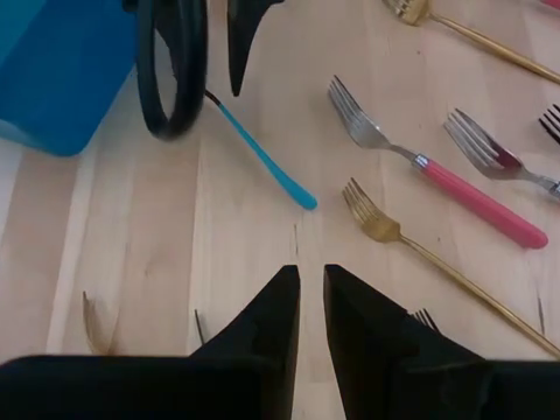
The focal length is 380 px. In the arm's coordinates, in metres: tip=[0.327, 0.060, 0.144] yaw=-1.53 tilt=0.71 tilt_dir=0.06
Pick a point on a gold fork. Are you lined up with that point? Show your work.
Gold fork: at (446, 274)
Where the gripper would land if it went straight down: (294, 323)
Error right in the image ≈ 0.106 m
Error up in the image ≈ 0.033 m
Image right, in the arm's axes = (cos(yaw), sin(yaw)) = (cos(-1.53), sin(-1.53)) = (0.041, -0.999)
Image up, in the arm's axes = (-sin(yaw), cos(yaw)) = (0.999, 0.041)
Move = error right * image right + error up * image up = 0.106 * (0.041, -0.999) + 0.033 * (0.999, 0.041) = (0.037, -0.105) m
Target = tip + move = (0.327, 0.060) + (0.037, -0.105) = (0.364, -0.045) m
Length of the move = sqrt(0.037^2 + (-0.105)^2) = 0.111 m
Lined up (within 0.02 m)? 0.111 >= 0.02, so no
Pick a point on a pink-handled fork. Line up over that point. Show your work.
Pink-handled fork: at (471, 198)
Where the gripper would land if it went straight down: (294, 323)
Error right in the image ≈ 0.128 m
Error up in the image ≈ 0.084 m
Image right, in the arm's axes = (cos(yaw), sin(yaw)) = (cos(-1.53), sin(-1.53)) = (0.041, -0.999)
Image up, in the arm's axes = (-sin(yaw), cos(yaw)) = (0.999, 0.041)
Move = error right * image right + error up * image up = 0.128 * (0.041, -0.999) + 0.084 * (0.999, 0.041) = (0.089, -0.124) m
Target = tip + move = (0.327, 0.060) + (0.089, -0.124) = (0.416, -0.064) m
Length of the move = sqrt(0.089^2 + (-0.124)^2) = 0.153 m
Lined up to begin with (within 0.02 m)? 0.153 >= 0.02, so no
